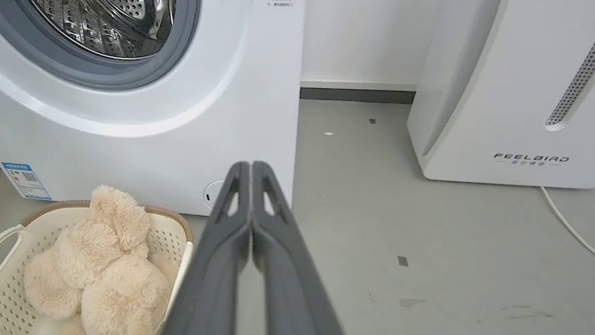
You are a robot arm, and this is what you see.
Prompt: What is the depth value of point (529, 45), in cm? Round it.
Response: I'd estimate 57 cm.

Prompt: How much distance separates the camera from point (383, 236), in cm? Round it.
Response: Its depth is about 72 cm.

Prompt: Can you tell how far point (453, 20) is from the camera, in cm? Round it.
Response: Maybe 67 cm.

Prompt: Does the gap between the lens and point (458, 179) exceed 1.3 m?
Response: No.

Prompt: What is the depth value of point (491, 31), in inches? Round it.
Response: It's roughly 23 in from the lens.

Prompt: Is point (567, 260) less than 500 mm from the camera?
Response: No.

